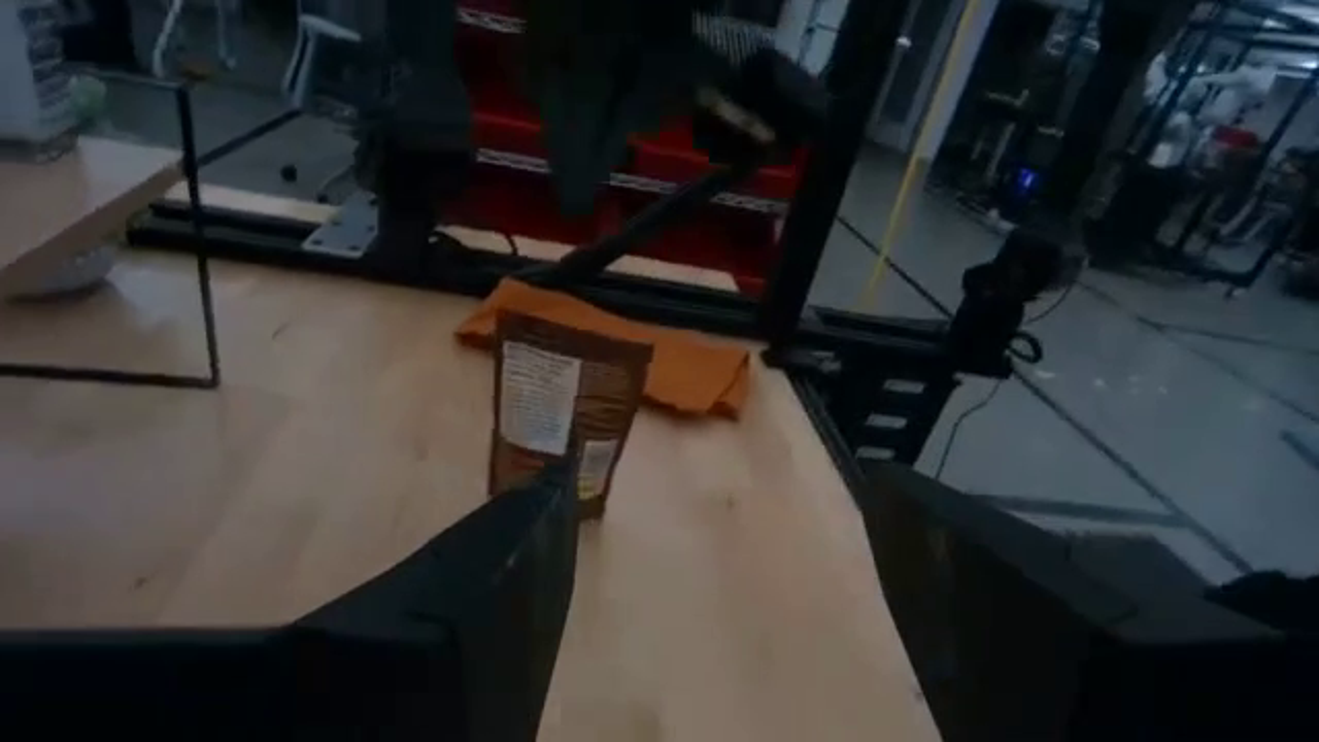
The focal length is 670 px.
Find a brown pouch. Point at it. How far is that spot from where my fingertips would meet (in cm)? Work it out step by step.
Where the fingertips would meet: pixel (725, 494), depth ~ 11.0 cm
Brown pouch: pixel (569, 372), depth ~ 33.9 cm
Forward = object depth - fingertip depth = 33.9 - 11.0 = 22.9 cm
Right of the fingertips ~ -5.8 cm
Down from the fingertips ~ -2.2 cm
Total distance = sqrt(forward**2 + right**2 + down**2) = sqrt(22.9**2 + (-5.8)**2 + (-2.2)**2) = 23.7 cm
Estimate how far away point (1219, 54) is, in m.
3.820
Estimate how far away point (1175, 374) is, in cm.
336.7
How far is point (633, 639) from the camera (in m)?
0.329
